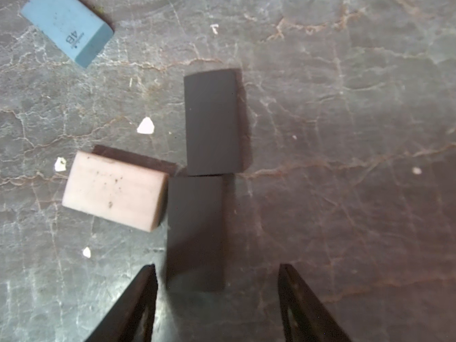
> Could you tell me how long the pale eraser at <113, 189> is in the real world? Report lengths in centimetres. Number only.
4.6
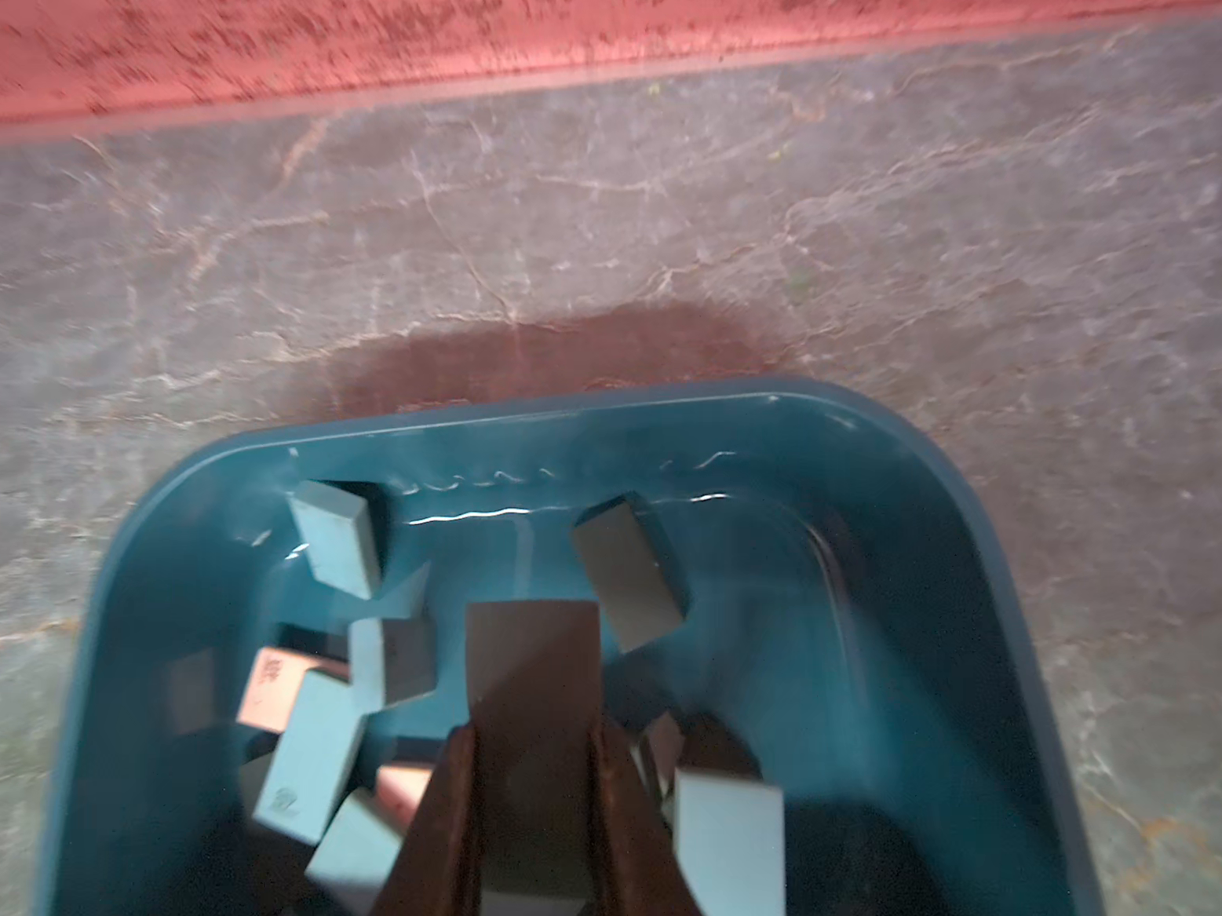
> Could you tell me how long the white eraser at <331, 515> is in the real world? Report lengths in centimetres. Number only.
4.6
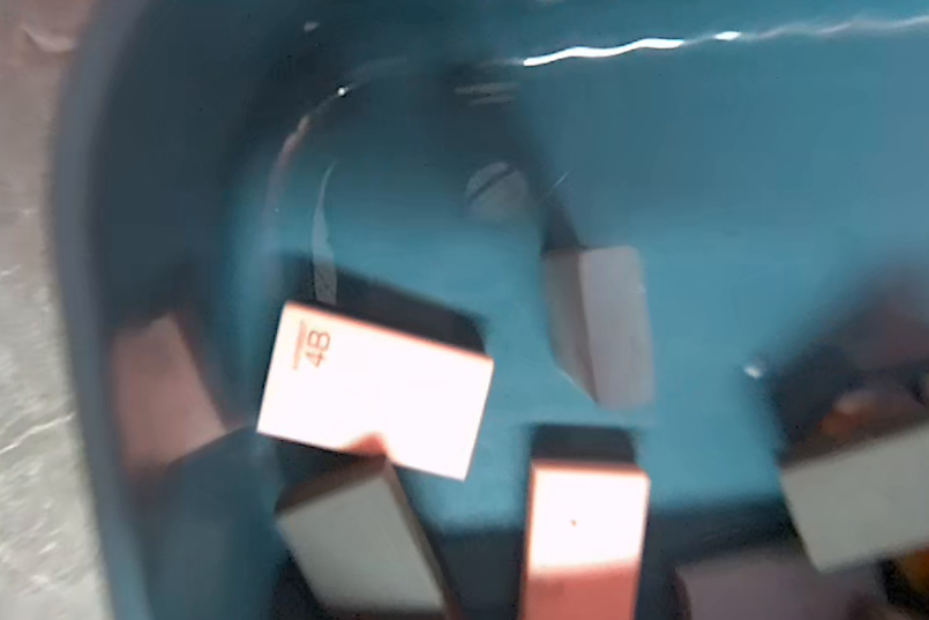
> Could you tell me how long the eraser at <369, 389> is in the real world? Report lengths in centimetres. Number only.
4.4
